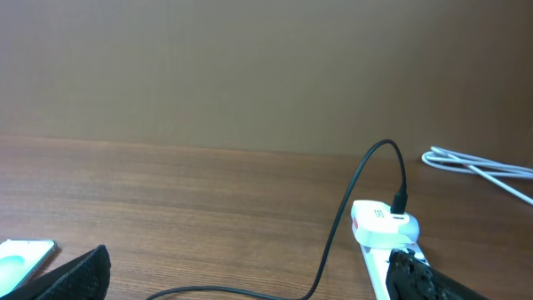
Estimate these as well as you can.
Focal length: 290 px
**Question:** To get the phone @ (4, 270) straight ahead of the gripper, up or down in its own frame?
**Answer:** Down.

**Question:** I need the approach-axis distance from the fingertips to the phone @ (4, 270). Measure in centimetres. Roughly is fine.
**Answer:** 16 cm.

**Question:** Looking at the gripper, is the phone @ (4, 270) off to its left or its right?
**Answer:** Left.

